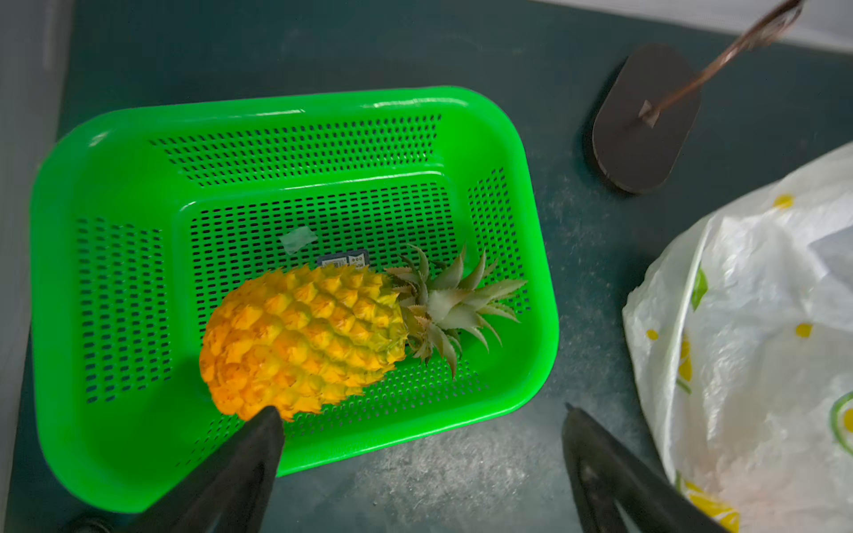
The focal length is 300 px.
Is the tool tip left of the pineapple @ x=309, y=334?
no
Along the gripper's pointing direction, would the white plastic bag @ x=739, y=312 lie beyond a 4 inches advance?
yes
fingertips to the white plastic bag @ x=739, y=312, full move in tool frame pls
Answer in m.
It's 0.289 meters right, 0.076 meters down and 0.158 meters forward.
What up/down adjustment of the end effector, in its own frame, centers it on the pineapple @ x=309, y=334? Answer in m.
The up/down offset of the pineapple @ x=309, y=334 from the tool axis, in the gripper frame, is 0.051 meters down.
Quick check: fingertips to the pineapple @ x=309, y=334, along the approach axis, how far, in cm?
Estimated 10.1 centimeters.
